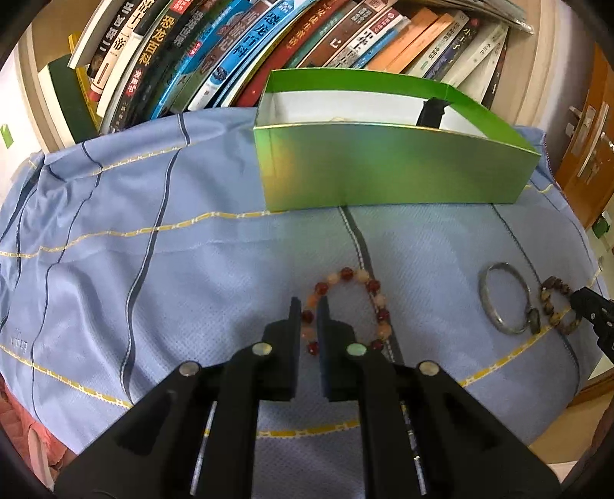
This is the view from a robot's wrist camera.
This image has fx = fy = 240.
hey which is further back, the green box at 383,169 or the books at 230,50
the books
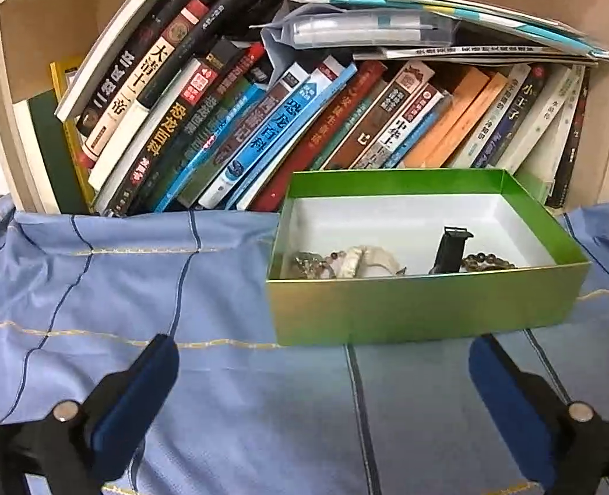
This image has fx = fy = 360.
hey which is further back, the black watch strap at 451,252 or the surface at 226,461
the black watch strap at 451,252
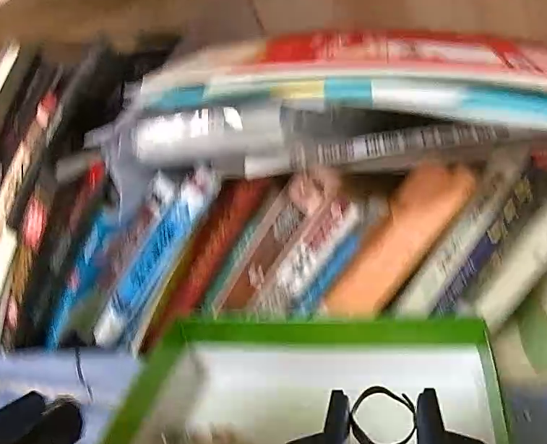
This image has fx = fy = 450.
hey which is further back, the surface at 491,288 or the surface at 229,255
the surface at 229,255
